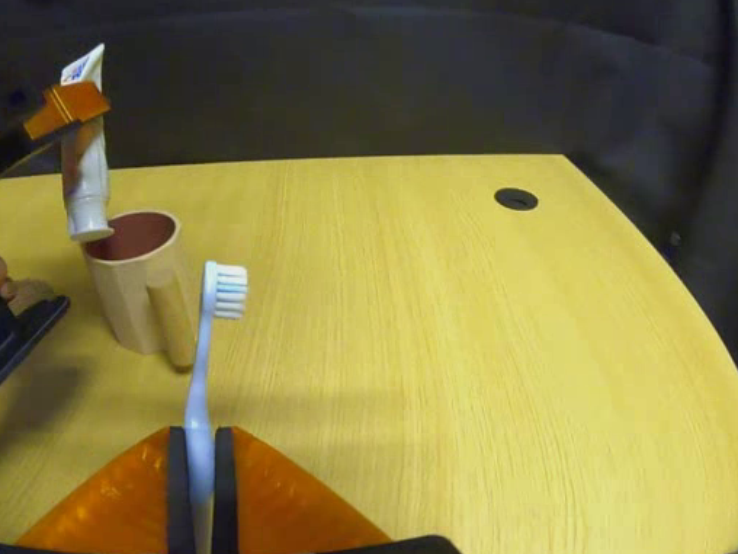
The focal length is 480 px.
which is nearer, the point at (564, 112) or the point at (243, 354)
the point at (243, 354)

which is nearer, the wooden desktop near (469, 345) or the toothbrush near (199, 420)
the toothbrush

which is nearer, the point at (453, 322) or the point at (528, 183)
the point at (453, 322)

which is nearer, the point at (462, 217) or the point at (330, 348)
the point at (330, 348)

Estimate the camera's range to the point at (95, 351).
32.4 cm

Give an estimate of the distance between the point at (528, 183) and the wooden desktop near (469, 345).
31.5 cm

Tell me the distance between the point at (564, 112) and the toothbrush near (199, 420).
61.4 cm

